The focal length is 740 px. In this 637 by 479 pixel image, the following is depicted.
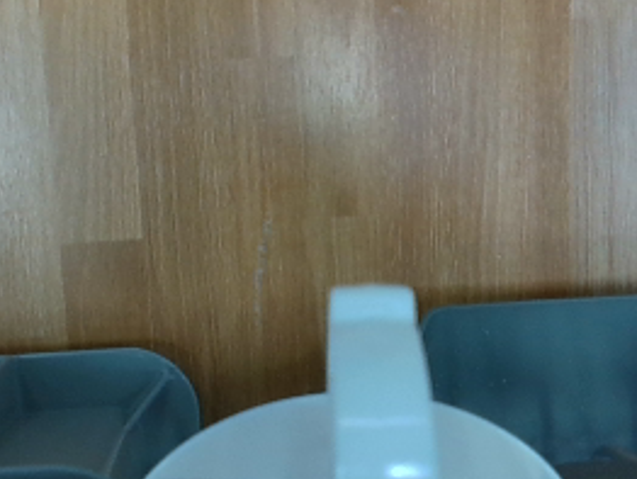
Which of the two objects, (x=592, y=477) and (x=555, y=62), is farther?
(x=555, y=62)

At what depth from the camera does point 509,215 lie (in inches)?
10.17

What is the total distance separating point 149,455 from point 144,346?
36 mm

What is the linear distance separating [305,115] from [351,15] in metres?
0.04

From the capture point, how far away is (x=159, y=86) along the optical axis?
24.4 centimetres

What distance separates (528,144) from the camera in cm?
25.6

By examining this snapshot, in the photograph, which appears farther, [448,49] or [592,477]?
[448,49]

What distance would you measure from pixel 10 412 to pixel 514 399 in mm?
159

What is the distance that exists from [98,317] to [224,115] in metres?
0.08

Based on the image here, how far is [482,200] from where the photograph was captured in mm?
257

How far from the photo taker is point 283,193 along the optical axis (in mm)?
251

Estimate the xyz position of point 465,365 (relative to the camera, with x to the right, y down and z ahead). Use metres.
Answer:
(0.048, 0.041, 0.243)

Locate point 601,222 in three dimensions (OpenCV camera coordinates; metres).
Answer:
(0.099, -0.006, 0.261)

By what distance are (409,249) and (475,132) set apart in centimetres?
4.6

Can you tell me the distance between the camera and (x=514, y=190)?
257 millimetres

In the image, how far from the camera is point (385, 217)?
25.5 centimetres

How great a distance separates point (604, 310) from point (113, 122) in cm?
17.1

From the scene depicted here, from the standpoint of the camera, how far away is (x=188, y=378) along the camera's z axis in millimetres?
257

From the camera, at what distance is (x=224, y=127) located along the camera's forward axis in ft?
0.81

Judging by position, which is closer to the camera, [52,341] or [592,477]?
[592,477]

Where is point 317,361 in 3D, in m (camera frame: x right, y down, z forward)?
(0.000, 0.043, 0.260)
